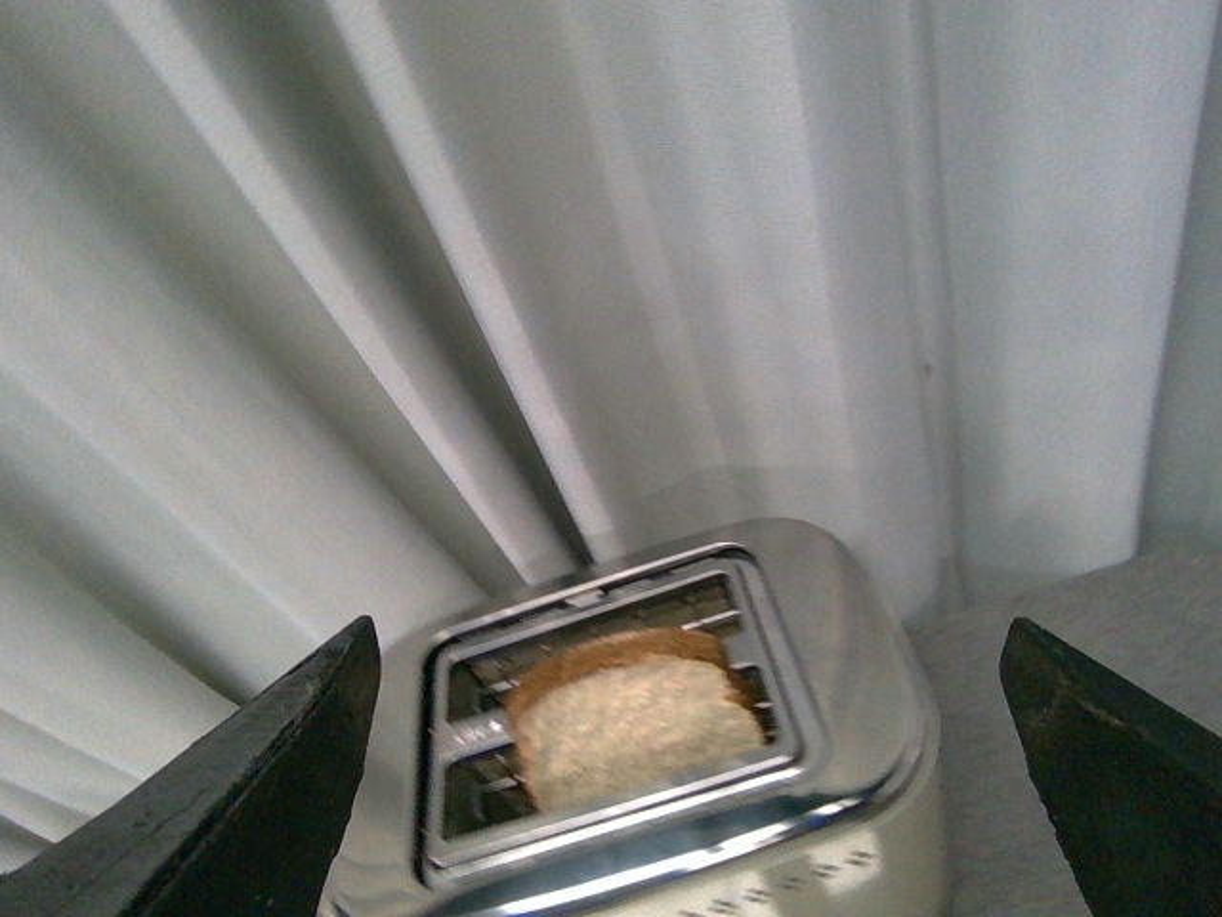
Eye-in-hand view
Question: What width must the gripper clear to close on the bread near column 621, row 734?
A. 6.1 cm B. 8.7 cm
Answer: A.

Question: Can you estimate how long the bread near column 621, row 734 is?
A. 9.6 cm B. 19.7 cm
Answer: A.

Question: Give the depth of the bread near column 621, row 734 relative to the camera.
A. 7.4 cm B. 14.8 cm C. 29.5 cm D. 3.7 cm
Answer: C.

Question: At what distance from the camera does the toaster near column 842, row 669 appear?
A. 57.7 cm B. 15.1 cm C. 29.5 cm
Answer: C.

